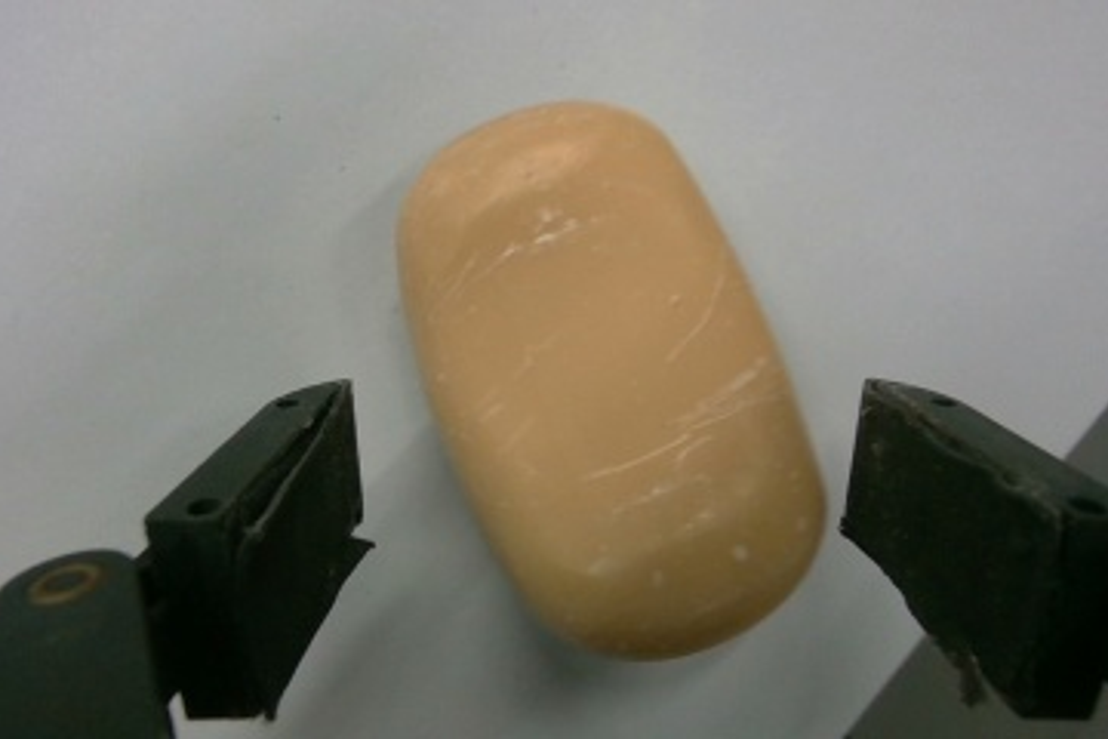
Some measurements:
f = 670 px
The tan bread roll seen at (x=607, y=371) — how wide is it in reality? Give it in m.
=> Approximately 0.053 m.
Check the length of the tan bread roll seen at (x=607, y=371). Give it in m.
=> Approximately 0.089 m.
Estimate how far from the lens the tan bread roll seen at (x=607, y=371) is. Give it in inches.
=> Approximately 3.9 in.
